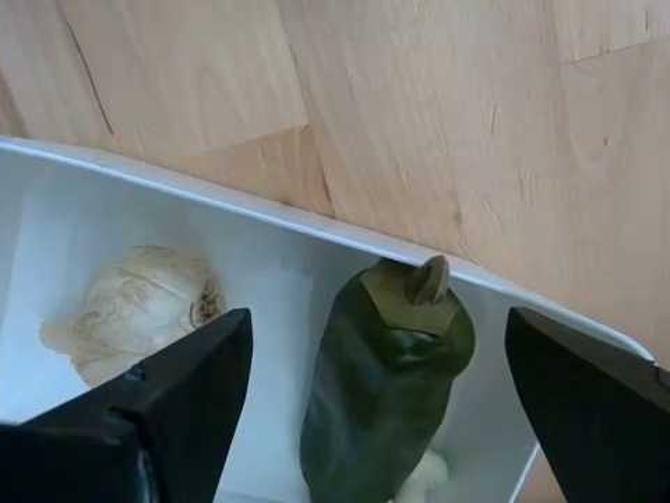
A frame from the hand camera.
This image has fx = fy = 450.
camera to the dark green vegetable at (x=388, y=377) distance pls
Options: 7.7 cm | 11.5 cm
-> 11.5 cm
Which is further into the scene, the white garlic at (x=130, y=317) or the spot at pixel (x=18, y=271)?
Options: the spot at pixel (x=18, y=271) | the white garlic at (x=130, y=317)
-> the spot at pixel (x=18, y=271)
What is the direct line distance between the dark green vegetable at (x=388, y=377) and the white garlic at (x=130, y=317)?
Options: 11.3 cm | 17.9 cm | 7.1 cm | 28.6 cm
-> 7.1 cm
